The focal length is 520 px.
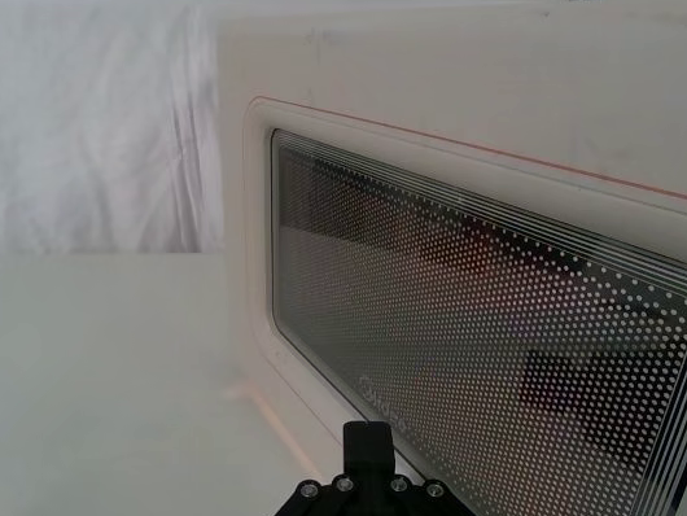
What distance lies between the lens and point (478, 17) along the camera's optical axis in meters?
0.148

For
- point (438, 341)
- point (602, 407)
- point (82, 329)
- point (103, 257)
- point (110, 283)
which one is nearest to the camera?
point (602, 407)

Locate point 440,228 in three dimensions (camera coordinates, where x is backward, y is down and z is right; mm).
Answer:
(-182, -10, 34)

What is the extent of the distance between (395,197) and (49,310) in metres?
0.433

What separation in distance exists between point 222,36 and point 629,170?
249mm

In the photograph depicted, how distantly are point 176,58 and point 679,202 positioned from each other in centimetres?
61.7

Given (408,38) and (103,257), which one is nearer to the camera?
(408,38)

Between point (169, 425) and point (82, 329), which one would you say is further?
point (82, 329)

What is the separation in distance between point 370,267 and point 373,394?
0.062m

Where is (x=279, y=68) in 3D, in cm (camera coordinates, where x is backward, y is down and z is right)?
(-25.0, -9.3, -3.1)

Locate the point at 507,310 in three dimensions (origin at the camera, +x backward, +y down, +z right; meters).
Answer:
(-0.164, 0.017, 0.052)

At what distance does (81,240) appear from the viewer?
68.5cm

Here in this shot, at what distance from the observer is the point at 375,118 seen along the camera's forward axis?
0.195 m

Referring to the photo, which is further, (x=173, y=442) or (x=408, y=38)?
(x=173, y=442)

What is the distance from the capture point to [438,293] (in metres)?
0.190

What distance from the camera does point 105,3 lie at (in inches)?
23.12

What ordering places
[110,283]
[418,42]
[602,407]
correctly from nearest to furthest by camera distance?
1. [602,407]
2. [418,42]
3. [110,283]

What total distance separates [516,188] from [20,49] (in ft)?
2.179

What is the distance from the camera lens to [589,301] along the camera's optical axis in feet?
0.458

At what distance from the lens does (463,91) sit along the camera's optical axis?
0.156 m

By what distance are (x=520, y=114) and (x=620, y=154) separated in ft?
0.099

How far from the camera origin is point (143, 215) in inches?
26.87

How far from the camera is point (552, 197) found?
139mm
